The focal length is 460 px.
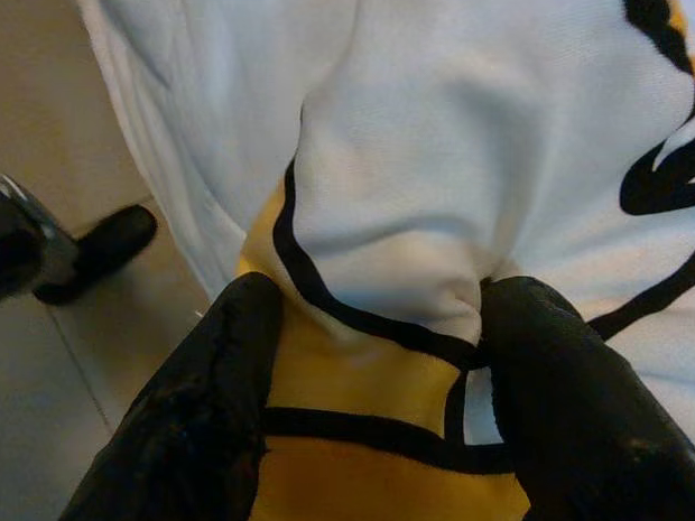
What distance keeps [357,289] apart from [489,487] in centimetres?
4.6

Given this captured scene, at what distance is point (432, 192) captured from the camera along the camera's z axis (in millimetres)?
88

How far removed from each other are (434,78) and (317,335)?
5.6 cm

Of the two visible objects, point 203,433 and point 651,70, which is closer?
point 203,433

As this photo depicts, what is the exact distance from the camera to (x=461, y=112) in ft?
0.283

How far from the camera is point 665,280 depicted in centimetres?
10.0

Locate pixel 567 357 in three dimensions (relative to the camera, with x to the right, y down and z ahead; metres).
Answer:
(0.033, 0.015, 0.069)

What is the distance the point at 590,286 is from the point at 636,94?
0.040 metres

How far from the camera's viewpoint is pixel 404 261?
88 millimetres

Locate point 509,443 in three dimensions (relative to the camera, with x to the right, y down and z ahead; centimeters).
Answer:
(2.7, 3.0, 7.6)

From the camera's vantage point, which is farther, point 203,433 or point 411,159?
point 411,159

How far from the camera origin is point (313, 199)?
0.092 meters

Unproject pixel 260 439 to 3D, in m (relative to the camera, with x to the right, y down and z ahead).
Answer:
(-0.013, 0.026, 0.067)

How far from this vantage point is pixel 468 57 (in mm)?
84

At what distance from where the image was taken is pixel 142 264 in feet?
2.050

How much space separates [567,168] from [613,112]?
0.013 m

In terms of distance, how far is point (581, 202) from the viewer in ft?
0.317

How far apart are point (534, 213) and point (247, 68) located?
0.086 m

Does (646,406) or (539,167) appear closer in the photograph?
(646,406)

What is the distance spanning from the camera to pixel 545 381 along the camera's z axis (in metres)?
0.070
